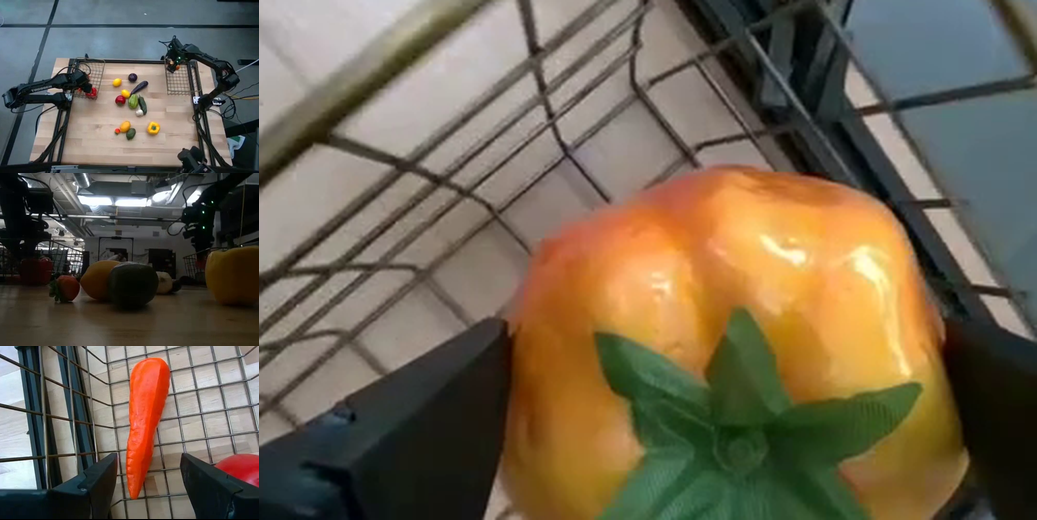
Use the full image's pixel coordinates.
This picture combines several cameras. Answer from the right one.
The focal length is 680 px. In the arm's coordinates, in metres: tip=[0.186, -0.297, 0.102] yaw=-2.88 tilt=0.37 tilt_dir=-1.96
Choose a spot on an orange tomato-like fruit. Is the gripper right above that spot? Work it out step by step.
Orange tomato-like fruit: pixel (727, 401)
Going straight down, the gripper lands at: (727, 362)
Offset right in the picture ≈ -0.004 m
Offset up in the picture ≈ -0.003 m
Picture right, in the arm's axes = (cos(yaw), sin(yaw)) = (cos(-2.88), sin(-2.88)) = (-0.966, -0.259)
Picture up, in the arm's axes = (-sin(yaw), cos(yaw)) = (0.259, -0.966)
Move = offset right × picture right + offset up × picture up = -0.004 × (-0.966, -0.259) + (-0.003) × (0.259, -0.966) = (0.003, 0.004) m
Goal = tip + move = (0.186, -0.297) + (0.003, 0.004) = (0.189, -0.293) m
Length of the move = √(0.003² + 0.004²) = 0.005 m
Lined up (within 0.02 m)? 0.005 < 0.02, so yes
